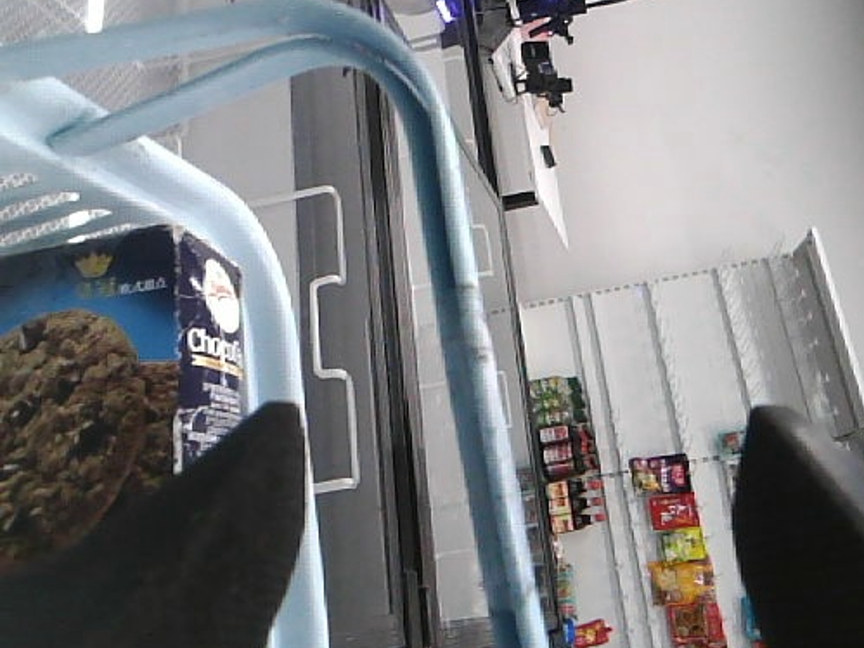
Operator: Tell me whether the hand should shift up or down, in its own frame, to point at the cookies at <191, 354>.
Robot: Down
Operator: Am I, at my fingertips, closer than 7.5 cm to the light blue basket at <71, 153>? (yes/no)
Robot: No
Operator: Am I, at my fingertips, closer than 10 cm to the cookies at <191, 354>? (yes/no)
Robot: No
